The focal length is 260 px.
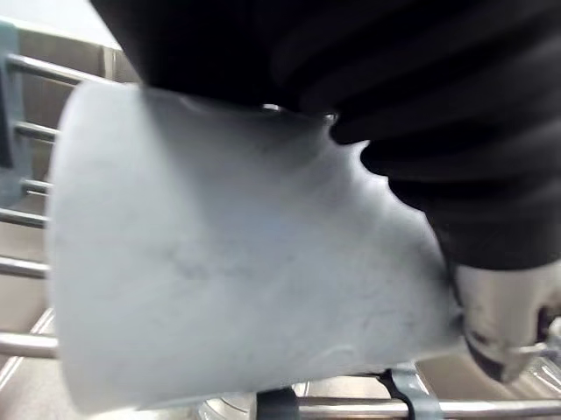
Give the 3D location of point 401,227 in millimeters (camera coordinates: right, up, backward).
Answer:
(36, -3, -83)

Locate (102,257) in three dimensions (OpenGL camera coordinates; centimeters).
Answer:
(-4.4, -1.0, -6.2)

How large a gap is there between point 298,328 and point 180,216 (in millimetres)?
43

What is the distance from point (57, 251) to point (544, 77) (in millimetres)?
106

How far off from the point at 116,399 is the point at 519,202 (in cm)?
10.0

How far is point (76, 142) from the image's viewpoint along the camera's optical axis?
2.77 inches

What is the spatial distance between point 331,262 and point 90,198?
64mm

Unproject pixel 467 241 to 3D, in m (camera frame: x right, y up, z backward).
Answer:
(0.041, -0.006, -0.061)

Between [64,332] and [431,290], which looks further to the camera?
[431,290]

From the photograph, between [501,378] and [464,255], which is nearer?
[464,255]

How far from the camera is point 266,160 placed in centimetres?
7.5

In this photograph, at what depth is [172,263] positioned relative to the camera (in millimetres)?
63

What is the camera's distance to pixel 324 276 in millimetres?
73

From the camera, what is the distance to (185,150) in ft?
0.234

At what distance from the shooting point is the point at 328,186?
0.256ft

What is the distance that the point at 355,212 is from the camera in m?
0.079

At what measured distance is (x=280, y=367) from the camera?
0.073 metres

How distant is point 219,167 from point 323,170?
3.0cm

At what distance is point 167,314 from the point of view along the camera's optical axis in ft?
0.204
